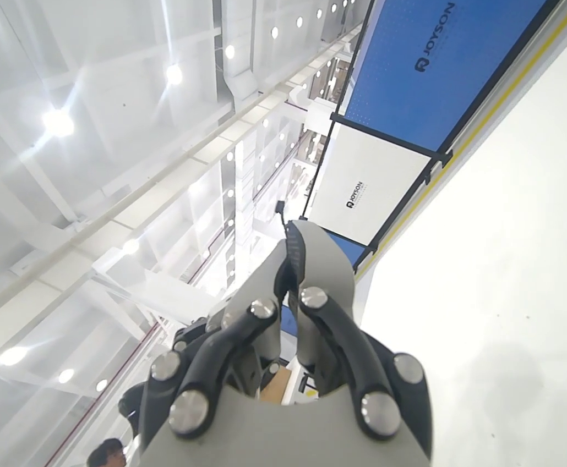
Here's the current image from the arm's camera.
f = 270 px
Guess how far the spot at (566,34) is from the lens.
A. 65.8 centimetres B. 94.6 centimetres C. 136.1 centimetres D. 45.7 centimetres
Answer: C
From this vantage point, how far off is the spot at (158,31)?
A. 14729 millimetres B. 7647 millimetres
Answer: B
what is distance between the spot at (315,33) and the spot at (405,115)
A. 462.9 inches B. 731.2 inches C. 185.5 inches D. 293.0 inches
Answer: A
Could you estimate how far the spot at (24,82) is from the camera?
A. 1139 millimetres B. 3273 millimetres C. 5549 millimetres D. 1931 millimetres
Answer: C
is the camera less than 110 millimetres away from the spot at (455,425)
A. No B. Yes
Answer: A
